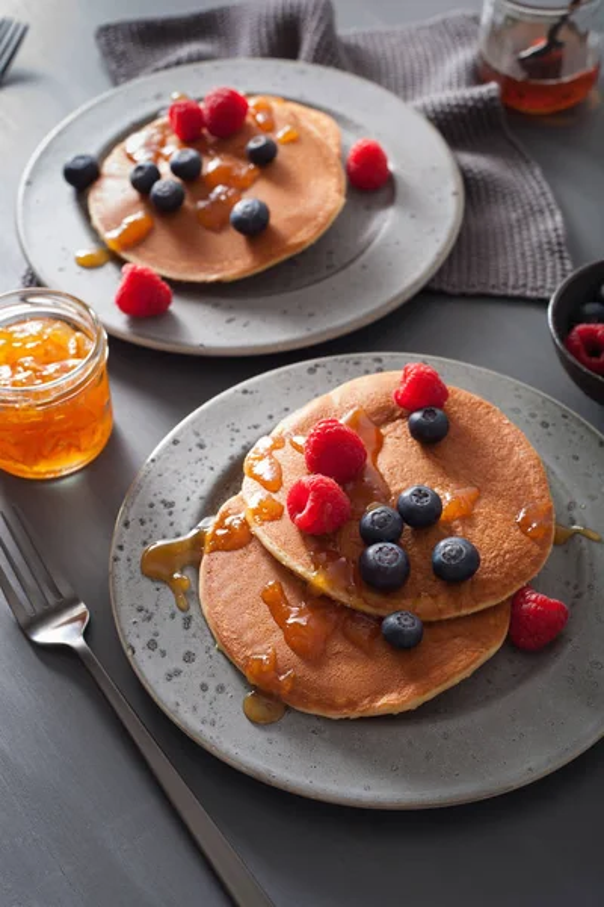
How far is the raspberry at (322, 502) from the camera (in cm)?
52.9
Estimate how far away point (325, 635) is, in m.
0.512
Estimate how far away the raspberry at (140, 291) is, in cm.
62.9
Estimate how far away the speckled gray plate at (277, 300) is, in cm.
67.8
